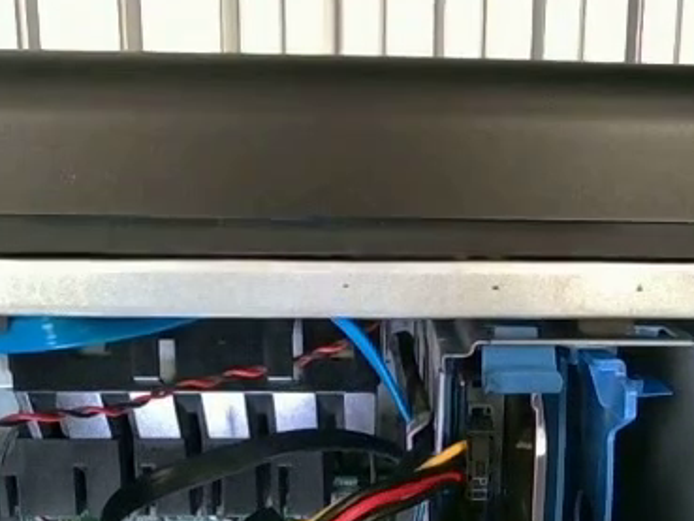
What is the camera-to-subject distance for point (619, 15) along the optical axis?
0.297m

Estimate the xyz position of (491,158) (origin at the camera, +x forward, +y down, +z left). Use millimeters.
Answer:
(136, -19, -27)

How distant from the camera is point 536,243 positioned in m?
0.138

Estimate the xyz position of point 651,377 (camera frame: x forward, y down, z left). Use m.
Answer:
(0.193, 0.032, -0.083)

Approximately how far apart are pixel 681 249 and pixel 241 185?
0.084 metres

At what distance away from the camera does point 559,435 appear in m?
0.196

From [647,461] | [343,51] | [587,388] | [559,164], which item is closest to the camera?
[559,164]

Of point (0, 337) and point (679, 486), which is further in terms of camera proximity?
point (679, 486)

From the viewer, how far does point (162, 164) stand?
0.139 metres

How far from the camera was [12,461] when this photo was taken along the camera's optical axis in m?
0.228

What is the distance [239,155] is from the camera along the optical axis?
13.8cm

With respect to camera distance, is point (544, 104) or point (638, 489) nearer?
point (544, 104)

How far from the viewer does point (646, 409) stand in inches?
8.12

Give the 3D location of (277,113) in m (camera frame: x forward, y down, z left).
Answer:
(0.138, -0.026, 0.012)

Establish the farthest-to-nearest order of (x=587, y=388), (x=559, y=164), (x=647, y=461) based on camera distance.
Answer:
(x=647, y=461) > (x=587, y=388) > (x=559, y=164)

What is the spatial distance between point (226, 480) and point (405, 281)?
0.383 ft

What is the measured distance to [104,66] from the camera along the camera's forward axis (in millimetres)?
143

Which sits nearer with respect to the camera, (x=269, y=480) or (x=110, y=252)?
(x=110, y=252)

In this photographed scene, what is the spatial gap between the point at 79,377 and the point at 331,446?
77 mm

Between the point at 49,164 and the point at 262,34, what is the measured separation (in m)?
0.185

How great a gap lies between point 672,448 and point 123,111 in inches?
6.45

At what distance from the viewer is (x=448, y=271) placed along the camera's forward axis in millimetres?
139
